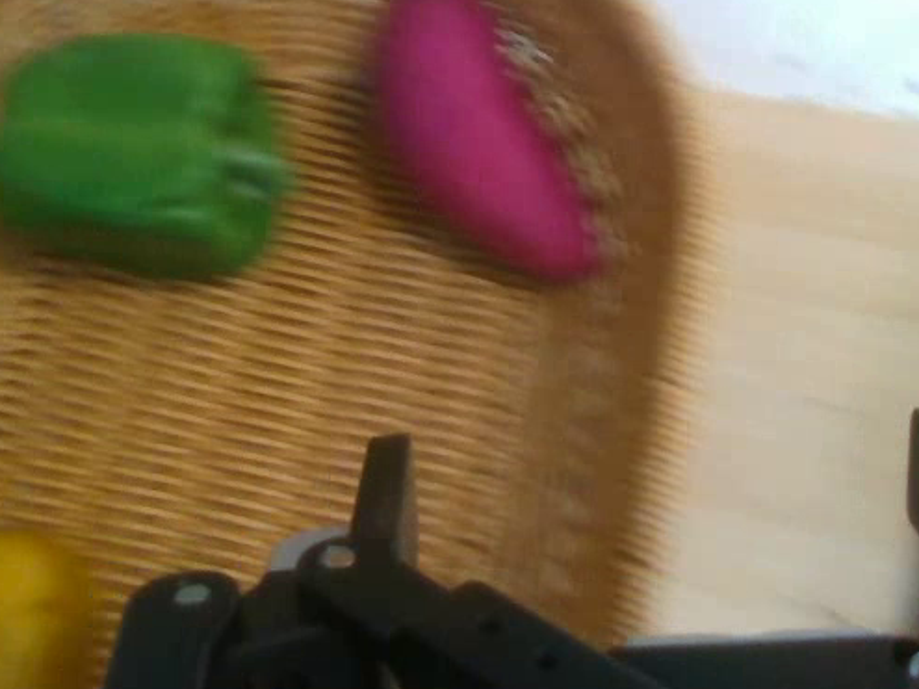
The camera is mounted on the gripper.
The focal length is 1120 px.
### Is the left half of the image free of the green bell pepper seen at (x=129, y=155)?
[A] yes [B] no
[B]

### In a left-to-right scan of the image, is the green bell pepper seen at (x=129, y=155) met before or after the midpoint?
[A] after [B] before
[B]

